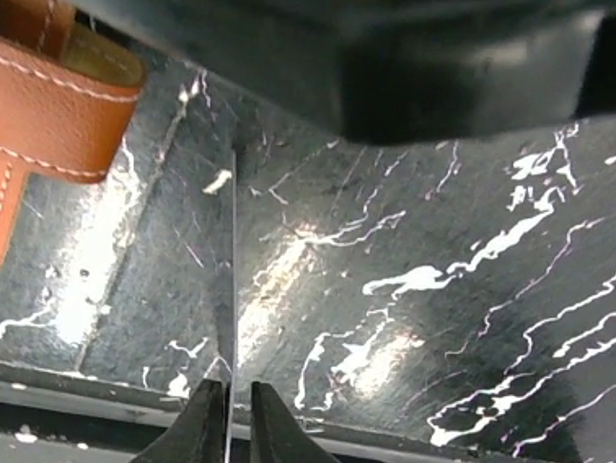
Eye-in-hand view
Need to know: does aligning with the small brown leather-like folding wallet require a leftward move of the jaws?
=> Yes.
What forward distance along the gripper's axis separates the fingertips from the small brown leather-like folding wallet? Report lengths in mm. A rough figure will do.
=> 8mm.
